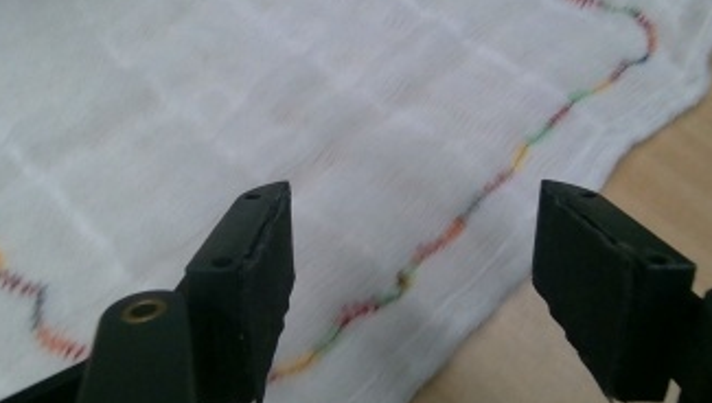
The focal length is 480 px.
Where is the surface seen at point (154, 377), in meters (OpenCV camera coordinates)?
(-0.023, 0.020, 0.055)

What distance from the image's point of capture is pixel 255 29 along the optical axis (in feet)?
0.628

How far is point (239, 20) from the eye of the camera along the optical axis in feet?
0.633

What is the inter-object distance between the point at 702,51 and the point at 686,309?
183mm

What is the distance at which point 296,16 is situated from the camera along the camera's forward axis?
19.5 cm

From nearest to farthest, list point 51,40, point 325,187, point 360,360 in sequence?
point 360,360 → point 325,187 → point 51,40

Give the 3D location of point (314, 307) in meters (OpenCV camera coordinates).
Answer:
(-0.012, 0.032, 0.146)

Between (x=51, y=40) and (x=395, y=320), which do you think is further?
(x=51, y=40)

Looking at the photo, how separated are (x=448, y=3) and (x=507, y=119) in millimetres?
63

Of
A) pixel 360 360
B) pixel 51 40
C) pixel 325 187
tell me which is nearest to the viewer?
pixel 360 360

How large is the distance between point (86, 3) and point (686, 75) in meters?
0.249

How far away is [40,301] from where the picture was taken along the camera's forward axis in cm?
14.3

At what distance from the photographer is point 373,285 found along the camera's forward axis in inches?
5.86

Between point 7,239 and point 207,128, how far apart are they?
0.069 metres

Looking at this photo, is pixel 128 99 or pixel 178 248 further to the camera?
pixel 128 99

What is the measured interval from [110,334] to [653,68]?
215mm

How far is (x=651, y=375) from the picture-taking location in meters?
0.072

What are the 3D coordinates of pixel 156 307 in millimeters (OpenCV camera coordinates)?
(-27, 15, 67)

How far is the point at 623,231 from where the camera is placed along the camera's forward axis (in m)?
0.076

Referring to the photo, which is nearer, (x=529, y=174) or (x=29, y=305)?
(x=29, y=305)

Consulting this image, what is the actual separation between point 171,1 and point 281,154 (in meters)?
0.088

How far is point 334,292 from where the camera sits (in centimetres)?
14.8

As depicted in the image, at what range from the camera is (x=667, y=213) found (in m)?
0.163
